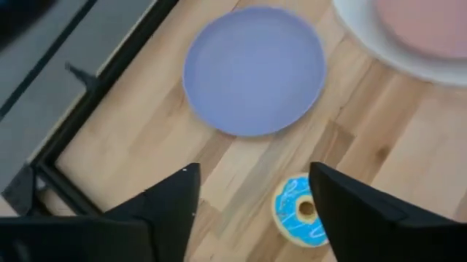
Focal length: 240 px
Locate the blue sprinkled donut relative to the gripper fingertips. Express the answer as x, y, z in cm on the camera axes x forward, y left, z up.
16.0, -6.1, -7.9

